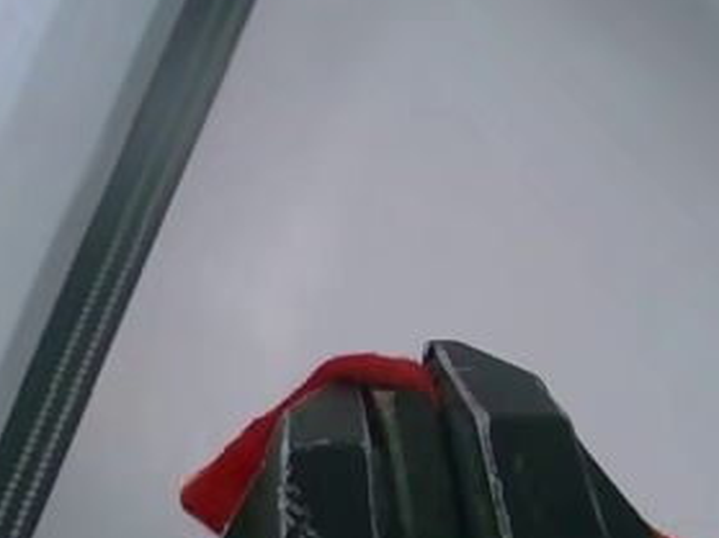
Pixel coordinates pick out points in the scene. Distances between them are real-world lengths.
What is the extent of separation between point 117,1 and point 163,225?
0.15 metres

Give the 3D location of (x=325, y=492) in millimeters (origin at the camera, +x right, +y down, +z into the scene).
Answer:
(-2, 16, 70)

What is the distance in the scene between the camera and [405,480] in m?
0.07

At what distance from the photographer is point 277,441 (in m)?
0.08

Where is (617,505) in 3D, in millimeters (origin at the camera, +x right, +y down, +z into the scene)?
(18, 17, 70)

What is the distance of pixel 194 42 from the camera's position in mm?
696

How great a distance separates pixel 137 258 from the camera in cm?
65.1

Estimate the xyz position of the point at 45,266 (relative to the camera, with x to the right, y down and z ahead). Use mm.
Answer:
(-198, -2, 631)

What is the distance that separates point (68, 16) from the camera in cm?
66.6

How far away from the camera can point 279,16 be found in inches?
29.35

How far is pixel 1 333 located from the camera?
612mm

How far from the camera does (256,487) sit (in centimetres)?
7.2

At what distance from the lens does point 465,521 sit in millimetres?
70
